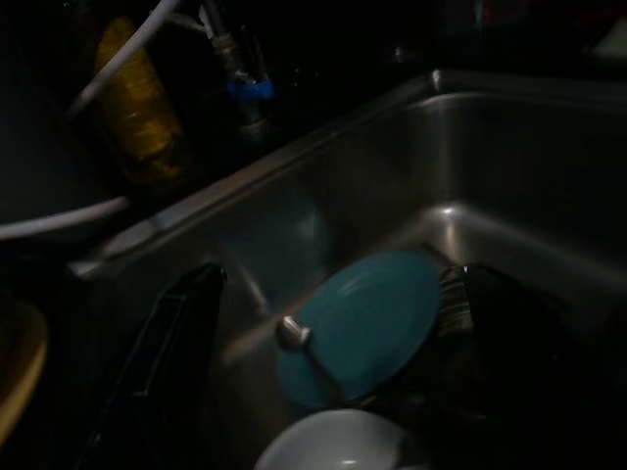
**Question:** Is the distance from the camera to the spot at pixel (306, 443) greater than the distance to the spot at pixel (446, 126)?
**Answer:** no

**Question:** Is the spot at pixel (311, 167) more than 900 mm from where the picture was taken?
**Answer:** no

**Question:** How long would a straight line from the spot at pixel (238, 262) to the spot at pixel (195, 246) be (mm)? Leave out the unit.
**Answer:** 59

